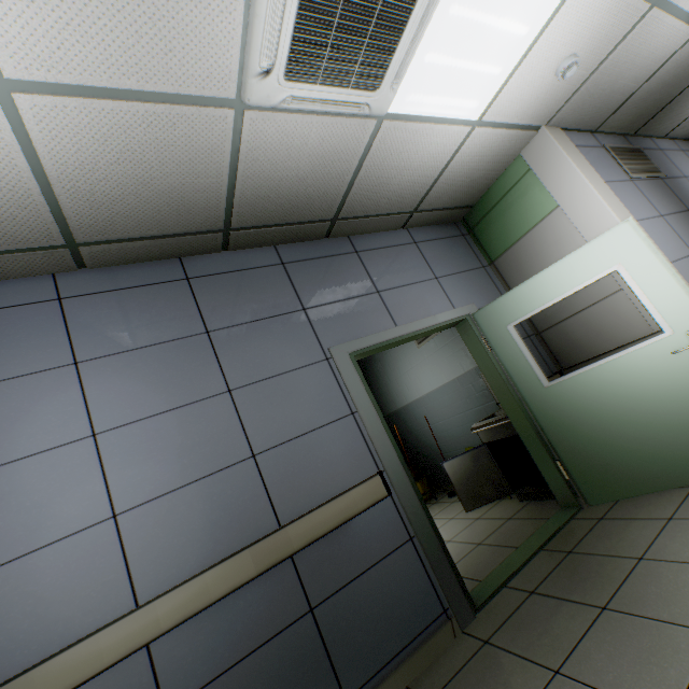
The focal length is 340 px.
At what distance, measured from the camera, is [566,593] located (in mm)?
2201

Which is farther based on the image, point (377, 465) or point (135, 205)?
point (377, 465)

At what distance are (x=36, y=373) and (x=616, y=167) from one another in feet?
17.8

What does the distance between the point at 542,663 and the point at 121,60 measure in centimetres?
354

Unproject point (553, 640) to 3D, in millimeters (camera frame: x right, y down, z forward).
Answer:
(1157, 1633, 1903)

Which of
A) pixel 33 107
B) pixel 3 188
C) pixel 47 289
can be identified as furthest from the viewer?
pixel 47 289

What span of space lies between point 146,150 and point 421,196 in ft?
8.18

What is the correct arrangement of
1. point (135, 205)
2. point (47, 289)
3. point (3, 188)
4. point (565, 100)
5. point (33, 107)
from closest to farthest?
point (33, 107)
point (3, 188)
point (135, 205)
point (47, 289)
point (565, 100)

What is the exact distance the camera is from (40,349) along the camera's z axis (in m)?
2.15

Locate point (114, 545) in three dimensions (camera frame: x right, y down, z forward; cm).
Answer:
(-126, 110, 189)

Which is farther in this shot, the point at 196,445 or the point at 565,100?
the point at 565,100

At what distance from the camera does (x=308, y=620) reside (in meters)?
2.06

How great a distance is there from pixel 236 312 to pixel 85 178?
121 cm

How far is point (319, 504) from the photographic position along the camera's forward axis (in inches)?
92.8

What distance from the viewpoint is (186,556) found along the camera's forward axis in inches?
78.0

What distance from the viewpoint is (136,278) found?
256cm

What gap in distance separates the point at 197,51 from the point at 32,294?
6.04 ft

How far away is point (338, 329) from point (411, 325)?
2.50ft

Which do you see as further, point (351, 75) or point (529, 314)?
point (529, 314)

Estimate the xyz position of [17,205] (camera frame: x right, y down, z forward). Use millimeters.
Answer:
(-1763, -752, 1858)

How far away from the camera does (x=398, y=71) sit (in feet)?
6.78

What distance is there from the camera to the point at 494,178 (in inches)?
149

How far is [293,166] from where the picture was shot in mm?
2434
